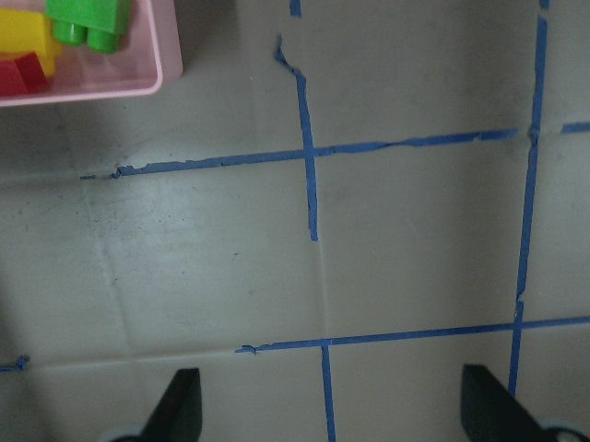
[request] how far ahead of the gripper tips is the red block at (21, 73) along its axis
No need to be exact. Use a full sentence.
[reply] Depth-wise, along the approach, the red block at (21, 73) lies in front of the fingers by 240 millimetres.
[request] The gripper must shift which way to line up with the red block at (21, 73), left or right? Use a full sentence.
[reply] Horizontally, the red block at (21, 73) is offset from the gripper to the left.
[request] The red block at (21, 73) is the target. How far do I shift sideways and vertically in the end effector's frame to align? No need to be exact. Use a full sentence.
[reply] In the gripper frame, pointing the fingers straight at the red block at (21, 73) calls for a shift of 259 millimetres left and 165 millimetres up.
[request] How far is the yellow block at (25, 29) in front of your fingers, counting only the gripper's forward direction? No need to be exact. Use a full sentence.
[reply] In the gripper's forward direction, the gap from the tips to the yellow block at (25, 29) measures 256 millimetres.
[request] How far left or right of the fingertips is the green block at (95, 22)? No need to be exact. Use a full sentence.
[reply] To line the gripper up with the green block at (95, 22), it needs to move 196 millimetres left.
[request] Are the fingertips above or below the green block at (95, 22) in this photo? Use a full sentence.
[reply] In the photo, the fingertips are below the green block at (95, 22).
